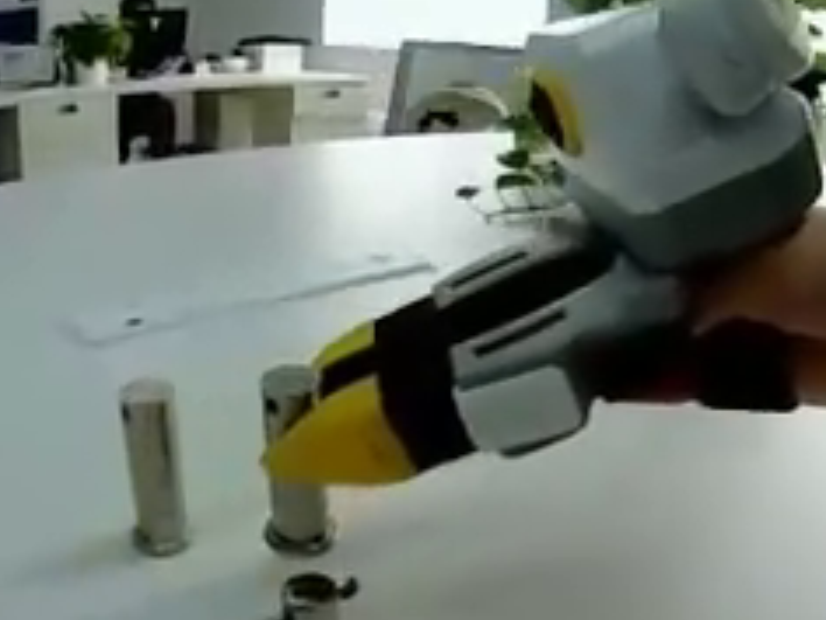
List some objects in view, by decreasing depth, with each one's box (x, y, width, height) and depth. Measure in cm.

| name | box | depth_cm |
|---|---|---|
| white cabinet | [294, 84, 77, 60] | 334.6 |
| green potted plant | [49, 11, 81, 73] | 300.6 |
| white cabinet | [14, 88, 105, 91] | 261.8 |
| metal cylinder | [259, 364, 77, 193] | 26.9 |
| metal cylinder | [119, 378, 70, 179] | 24.7 |

